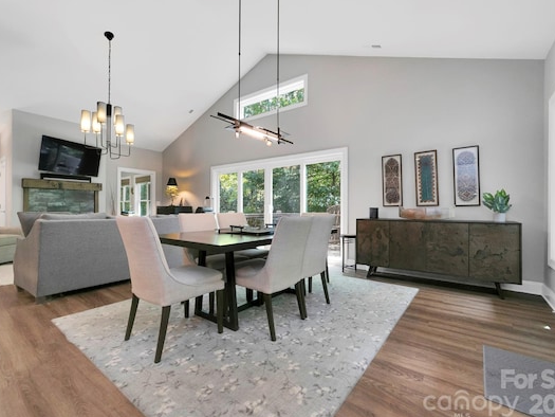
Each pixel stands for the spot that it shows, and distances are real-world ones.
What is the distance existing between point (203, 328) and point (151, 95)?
5.30 m

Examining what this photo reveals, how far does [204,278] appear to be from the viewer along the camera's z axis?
196cm

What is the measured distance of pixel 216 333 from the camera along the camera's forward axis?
6.93 ft

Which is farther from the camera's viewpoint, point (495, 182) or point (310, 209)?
point (310, 209)

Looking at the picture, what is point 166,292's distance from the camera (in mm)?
1753

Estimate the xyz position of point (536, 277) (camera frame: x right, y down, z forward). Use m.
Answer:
(2.99, 0.80, 3.18)

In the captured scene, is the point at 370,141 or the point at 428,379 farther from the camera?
the point at 370,141

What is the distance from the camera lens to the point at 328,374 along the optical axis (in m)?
1.63

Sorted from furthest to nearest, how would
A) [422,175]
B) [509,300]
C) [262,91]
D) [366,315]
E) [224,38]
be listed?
[262,91] → [224,38] → [422,175] → [509,300] → [366,315]

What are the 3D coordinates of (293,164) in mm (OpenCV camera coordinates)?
(300, -872, 5301)

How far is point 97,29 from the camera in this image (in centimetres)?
389

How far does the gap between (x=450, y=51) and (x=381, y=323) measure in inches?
134

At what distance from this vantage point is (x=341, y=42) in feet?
12.6

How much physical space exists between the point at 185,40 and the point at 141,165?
13.2ft

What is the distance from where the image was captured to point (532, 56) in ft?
10.1

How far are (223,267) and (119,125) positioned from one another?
2.19 meters

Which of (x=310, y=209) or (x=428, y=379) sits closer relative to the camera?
(x=428, y=379)

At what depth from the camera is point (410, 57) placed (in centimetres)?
392

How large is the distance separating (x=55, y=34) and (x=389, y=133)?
5.19 meters

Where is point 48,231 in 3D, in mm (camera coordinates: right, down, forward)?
(-2342, 230, 2671)

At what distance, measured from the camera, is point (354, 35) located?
3498 mm

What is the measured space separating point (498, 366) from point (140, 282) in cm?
242

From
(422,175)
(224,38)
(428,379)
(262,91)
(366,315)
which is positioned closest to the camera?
(428,379)
